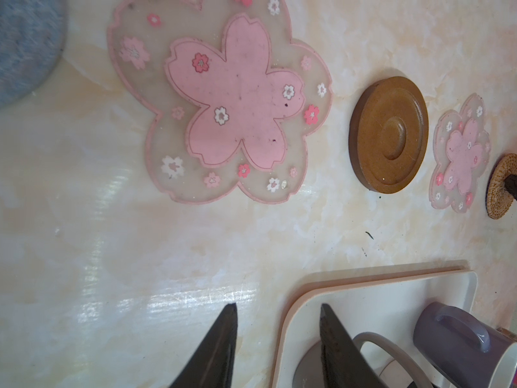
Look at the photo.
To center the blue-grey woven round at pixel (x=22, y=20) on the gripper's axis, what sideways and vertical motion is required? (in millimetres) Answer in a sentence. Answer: Move the gripper 119 mm to the left and 109 mm up.
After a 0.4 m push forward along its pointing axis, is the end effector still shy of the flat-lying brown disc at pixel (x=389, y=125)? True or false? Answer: False
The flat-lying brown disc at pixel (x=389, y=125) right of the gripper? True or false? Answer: True
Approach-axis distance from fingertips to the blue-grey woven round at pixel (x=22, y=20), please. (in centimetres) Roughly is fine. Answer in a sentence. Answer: Along the gripper's pointing direction, the blue-grey woven round at pixel (x=22, y=20) lies ahead of the fingertips by 6 cm.
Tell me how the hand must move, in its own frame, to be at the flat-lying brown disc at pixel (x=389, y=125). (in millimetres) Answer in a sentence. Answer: It's 114 mm to the right, 43 mm up and 165 mm forward in the gripper's frame.
